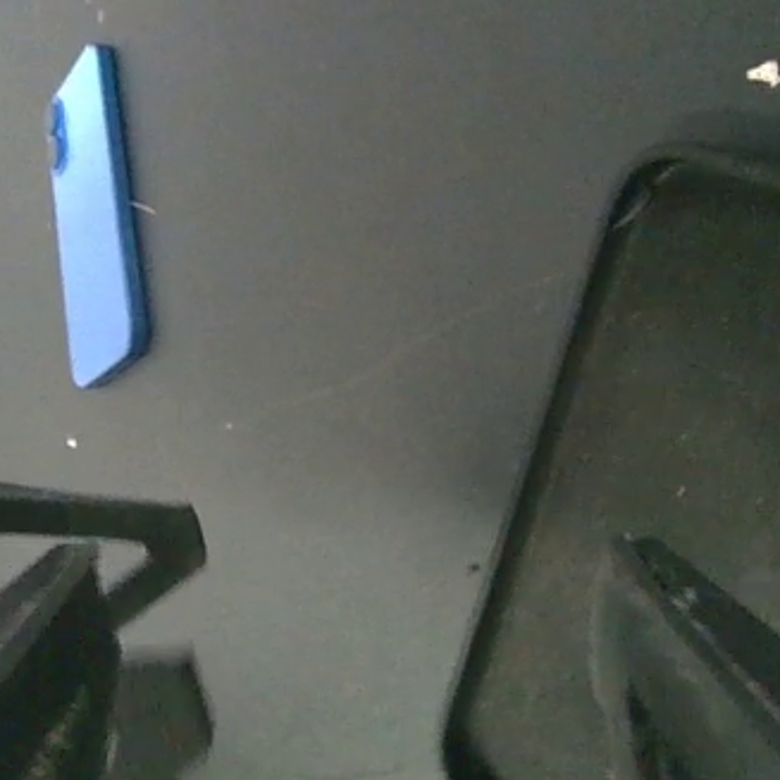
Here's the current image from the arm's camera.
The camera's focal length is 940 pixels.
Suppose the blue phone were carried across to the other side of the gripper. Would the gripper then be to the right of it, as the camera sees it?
no
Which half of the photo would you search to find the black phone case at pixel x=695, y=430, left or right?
right
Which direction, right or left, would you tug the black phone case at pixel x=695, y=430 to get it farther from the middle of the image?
right
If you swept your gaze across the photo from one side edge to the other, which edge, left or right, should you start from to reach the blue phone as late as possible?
right
